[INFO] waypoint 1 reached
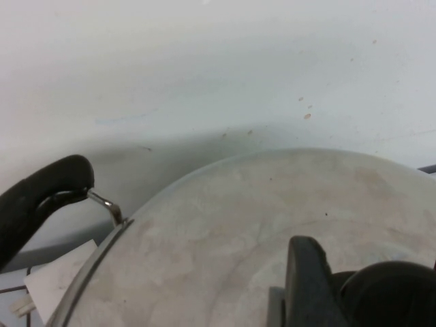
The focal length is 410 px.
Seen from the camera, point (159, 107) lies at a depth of twenty-six centimetres.
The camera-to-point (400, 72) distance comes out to twenty-eight centimetres.
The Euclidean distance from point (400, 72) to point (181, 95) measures fifteen centimetres.
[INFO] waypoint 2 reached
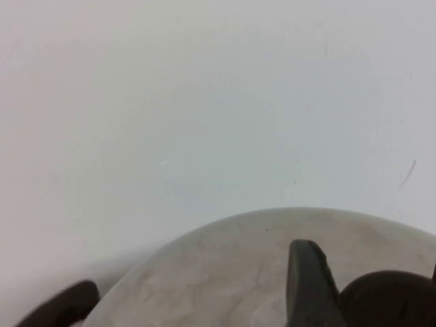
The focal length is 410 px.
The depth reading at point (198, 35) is twenty-five centimetres.
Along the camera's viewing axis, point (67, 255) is twenty-nine centimetres out.
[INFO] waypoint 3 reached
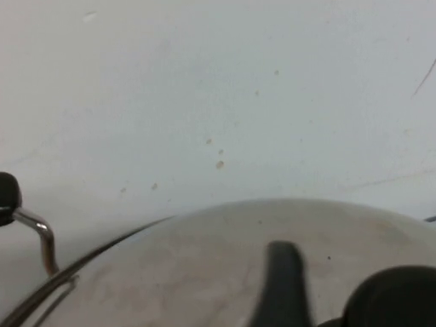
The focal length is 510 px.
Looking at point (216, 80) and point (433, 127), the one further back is point (433, 127).
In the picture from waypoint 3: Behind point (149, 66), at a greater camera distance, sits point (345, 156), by ten centimetres.
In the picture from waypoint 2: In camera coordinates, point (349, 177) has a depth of thirty-five centimetres.
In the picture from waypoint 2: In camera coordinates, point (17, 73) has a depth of twenty-three centimetres.
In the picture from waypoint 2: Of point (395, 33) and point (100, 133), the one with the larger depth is point (395, 33).
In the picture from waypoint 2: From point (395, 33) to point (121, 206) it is twenty-three centimetres.
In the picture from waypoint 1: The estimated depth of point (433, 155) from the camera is thirty-eight centimetres.
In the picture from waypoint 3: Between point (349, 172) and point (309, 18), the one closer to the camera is point (309, 18).
